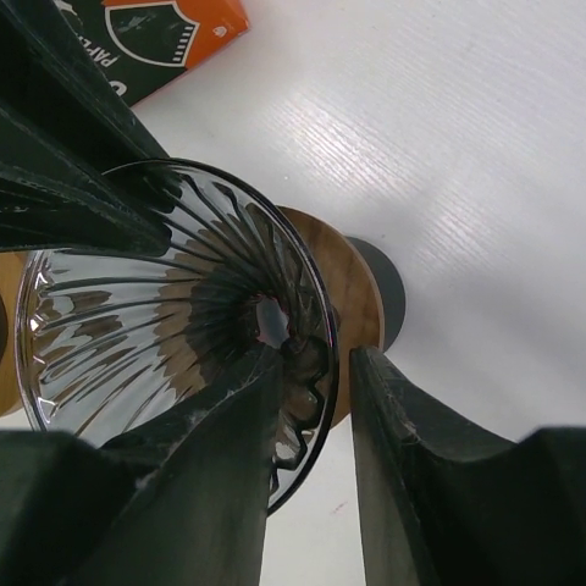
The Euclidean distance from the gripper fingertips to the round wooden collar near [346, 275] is 4.4 centimetres.
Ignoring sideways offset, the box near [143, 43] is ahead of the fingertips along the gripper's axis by 24.5 centimetres.
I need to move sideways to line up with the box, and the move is 11.7 centimetres left.
